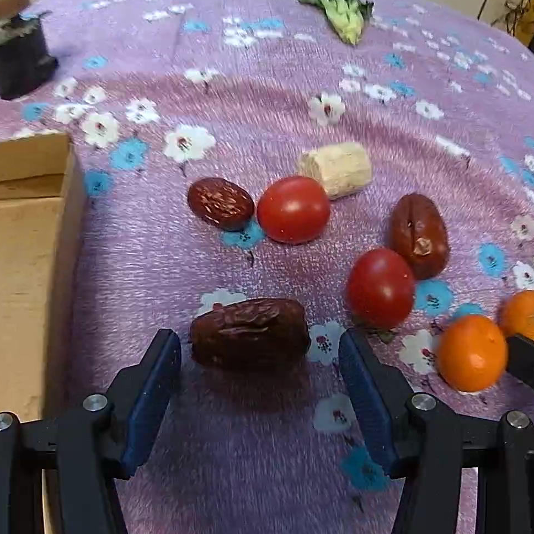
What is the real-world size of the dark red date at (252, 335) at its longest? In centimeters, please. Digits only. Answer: 4.2
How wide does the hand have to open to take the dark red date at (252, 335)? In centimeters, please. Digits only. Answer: 2.5
